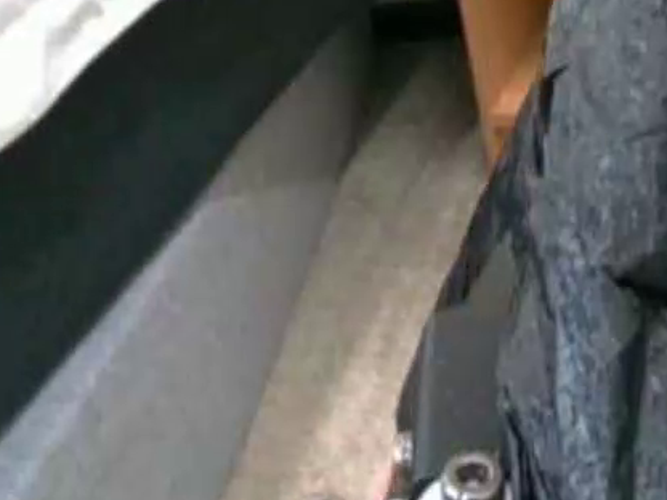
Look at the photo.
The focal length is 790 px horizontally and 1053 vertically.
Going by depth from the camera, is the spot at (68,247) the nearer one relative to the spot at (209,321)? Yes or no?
Yes
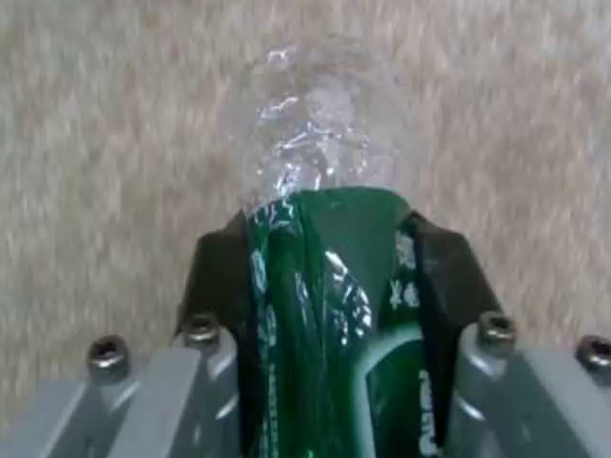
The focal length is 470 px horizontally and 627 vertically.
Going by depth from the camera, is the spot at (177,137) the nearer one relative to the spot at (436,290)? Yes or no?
No
